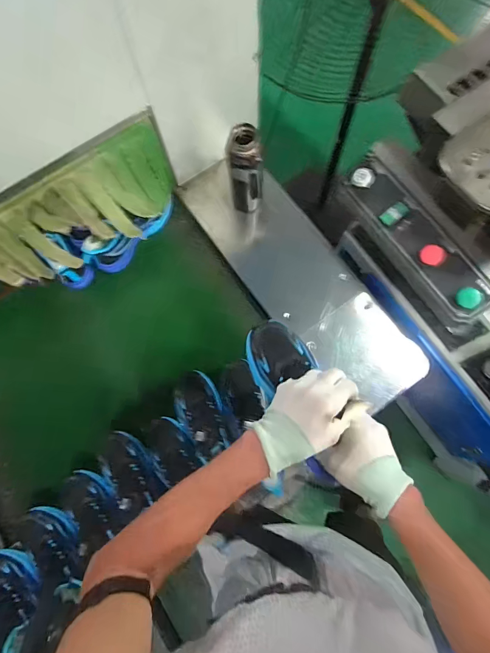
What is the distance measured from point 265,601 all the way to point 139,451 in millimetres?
434

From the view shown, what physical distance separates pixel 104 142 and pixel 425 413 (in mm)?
1342

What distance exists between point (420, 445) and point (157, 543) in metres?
1.336

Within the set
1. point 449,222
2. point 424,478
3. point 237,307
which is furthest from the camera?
point 424,478

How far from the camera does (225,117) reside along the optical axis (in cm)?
86.9

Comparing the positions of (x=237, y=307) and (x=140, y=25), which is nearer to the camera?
(x=140, y=25)

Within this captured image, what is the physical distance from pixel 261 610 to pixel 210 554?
0.239 metres

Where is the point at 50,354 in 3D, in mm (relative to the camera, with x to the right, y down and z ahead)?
(-536, 76, 948)

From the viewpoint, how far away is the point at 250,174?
0.791 m

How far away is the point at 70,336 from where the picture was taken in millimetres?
959

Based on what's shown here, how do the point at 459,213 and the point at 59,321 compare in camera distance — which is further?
the point at 59,321

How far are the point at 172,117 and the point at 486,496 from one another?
1499 millimetres

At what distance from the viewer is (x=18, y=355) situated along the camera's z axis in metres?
0.932

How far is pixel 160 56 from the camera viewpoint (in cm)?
65.2

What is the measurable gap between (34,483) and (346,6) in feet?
4.502

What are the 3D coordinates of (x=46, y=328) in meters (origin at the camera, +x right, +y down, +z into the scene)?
(-0.548, 0.006, 0.951)

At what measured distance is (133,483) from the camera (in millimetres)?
688

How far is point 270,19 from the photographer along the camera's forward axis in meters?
0.895

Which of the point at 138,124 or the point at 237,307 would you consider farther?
the point at 237,307

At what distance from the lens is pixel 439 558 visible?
400 millimetres

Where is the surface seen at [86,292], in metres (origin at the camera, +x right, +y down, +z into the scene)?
(-0.442, -0.096, 0.962)

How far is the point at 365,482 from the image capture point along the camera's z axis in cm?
41.6

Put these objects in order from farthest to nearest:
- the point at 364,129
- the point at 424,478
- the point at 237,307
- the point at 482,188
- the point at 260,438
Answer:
1. the point at 424,478
2. the point at 364,129
3. the point at 237,307
4. the point at 482,188
5. the point at 260,438
